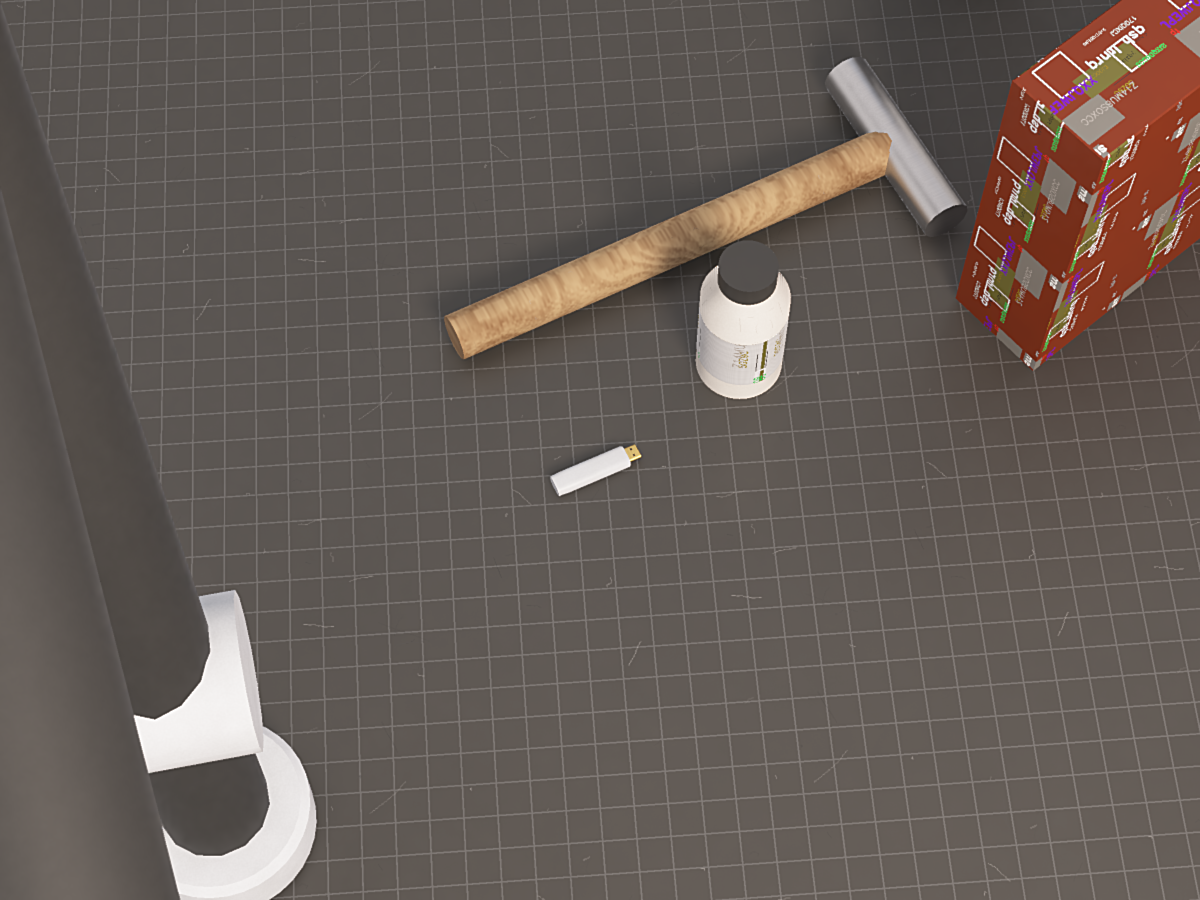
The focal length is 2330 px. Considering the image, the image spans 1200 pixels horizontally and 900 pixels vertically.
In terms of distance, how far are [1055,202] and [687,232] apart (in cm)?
21.6

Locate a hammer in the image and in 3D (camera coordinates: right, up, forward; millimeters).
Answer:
[733, 216], at (72, 126, 1253)

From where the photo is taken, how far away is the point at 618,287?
1.24 metres

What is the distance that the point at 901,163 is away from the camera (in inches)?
49.93

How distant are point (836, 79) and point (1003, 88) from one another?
100mm

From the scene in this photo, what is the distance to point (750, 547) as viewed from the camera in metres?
1.19

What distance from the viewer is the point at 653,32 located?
1339 millimetres

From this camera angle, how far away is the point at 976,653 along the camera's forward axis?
3.815 feet

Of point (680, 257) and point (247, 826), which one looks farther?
point (680, 257)

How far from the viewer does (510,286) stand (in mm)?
1261

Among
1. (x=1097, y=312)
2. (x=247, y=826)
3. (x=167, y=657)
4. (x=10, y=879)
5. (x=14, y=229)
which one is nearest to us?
(x=10, y=879)

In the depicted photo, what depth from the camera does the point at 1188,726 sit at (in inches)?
45.07

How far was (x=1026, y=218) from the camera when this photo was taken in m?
1.15

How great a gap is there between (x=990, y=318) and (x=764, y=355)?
133 millimetres

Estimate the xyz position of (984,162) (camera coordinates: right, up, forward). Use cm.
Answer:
(21.4, 16.0, 129.7)

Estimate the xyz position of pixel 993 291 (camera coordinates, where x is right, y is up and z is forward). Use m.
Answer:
(0.206, 0.083, 1.218)

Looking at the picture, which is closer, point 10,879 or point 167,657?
point 10,879

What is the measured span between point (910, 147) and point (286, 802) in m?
0.49
